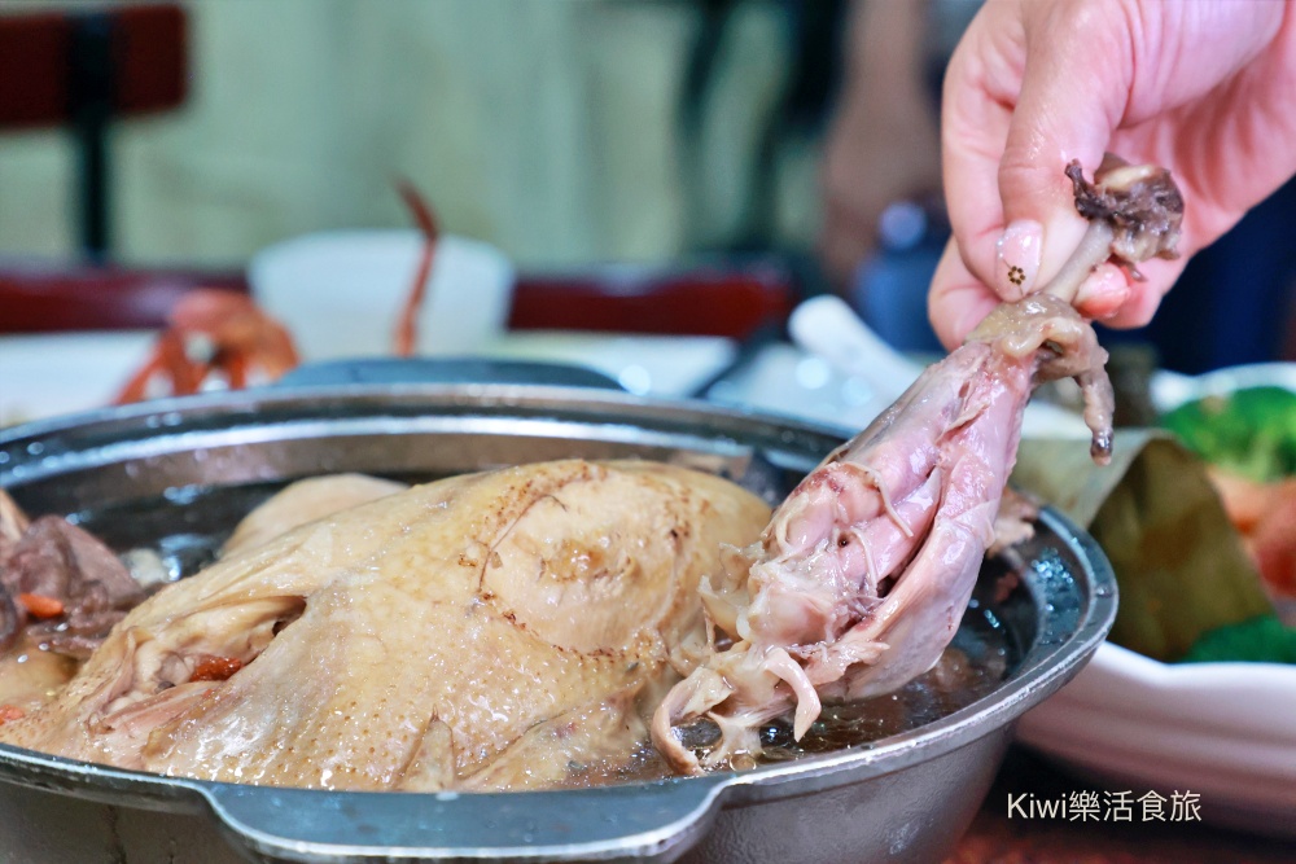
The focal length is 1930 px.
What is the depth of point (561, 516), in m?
0.41
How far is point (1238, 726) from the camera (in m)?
0.40
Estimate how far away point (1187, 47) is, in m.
0.44
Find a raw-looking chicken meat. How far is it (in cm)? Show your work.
Location: (906, 505)
Opposite edges: (683, 770), (1170, 184)
Size in the image = √((1170 − 683)² + (770 − 184)²) = 762 px
True size ≈ 15.1 cm
Depth = focal length × true size ÷ size in the image = 1930 × 15.1 ÷ 762 = 38.2 cm
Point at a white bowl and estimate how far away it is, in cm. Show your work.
Location: (377, 288)
Opposite edges: (253, 288), (509, 298)
Size in the image = √((509 − 253)² + (298 − 288)²) = 256 px
True size ≈ 11.1 cm
Depth = focal length × true size ÷ size in the image = 1930 × 11.1 ÷ 256 = 83.7 cm
